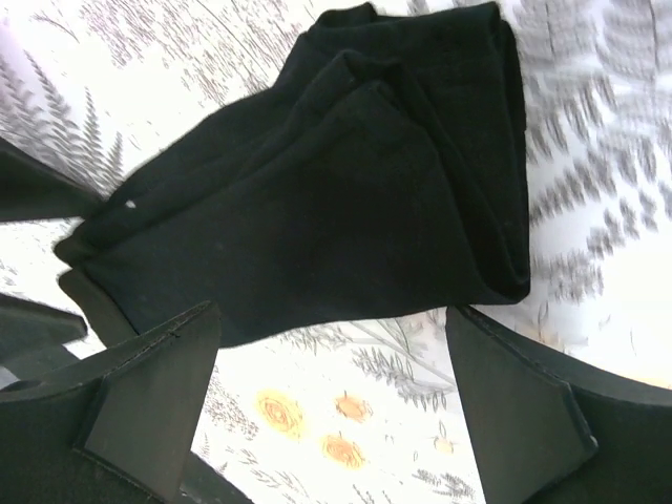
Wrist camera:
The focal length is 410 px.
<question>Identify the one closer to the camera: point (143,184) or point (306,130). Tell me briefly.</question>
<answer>point (306,130)</answer>
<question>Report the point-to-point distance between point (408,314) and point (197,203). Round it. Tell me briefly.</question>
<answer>Around 10 cm.</answer>
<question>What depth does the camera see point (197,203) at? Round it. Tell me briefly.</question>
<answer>I'd estimate 19 cm.</answer>
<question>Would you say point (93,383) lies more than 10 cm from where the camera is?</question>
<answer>No</answer>
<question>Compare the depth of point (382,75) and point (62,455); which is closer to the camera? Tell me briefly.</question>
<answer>Going with point (62,455).</answer>
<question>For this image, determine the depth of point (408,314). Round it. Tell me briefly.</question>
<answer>Depth: 17 cm.</answer>
